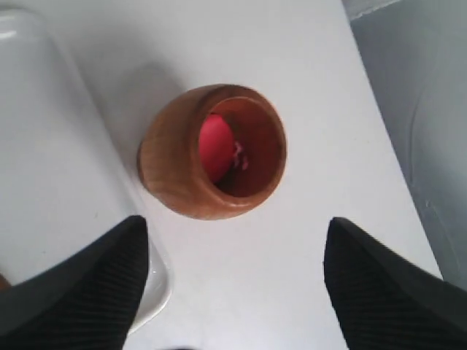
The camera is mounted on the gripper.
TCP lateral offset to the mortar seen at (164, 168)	Left by 48 mm
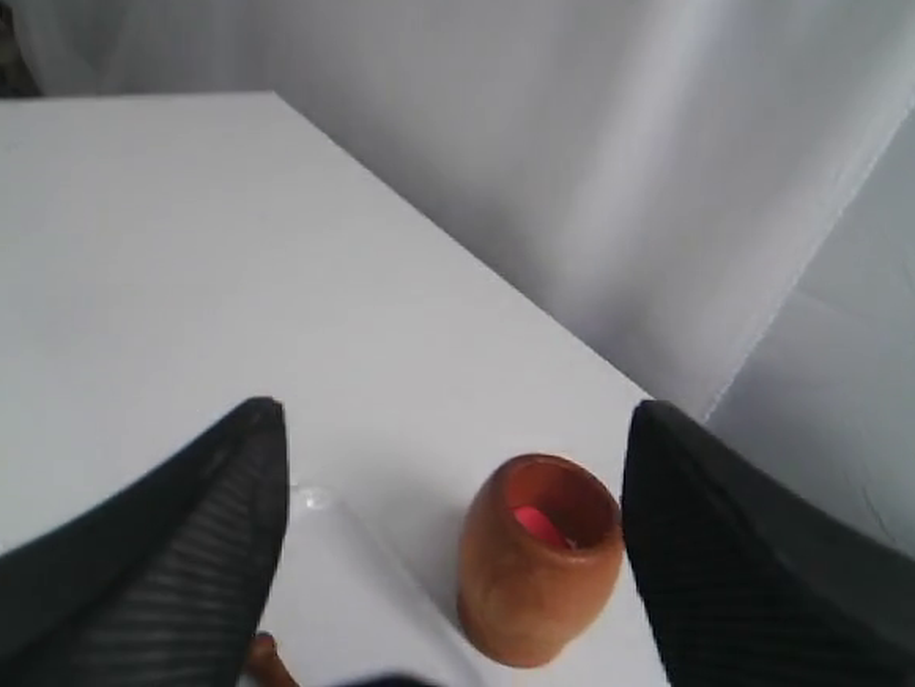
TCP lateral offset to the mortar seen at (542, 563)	Right by 57 mm
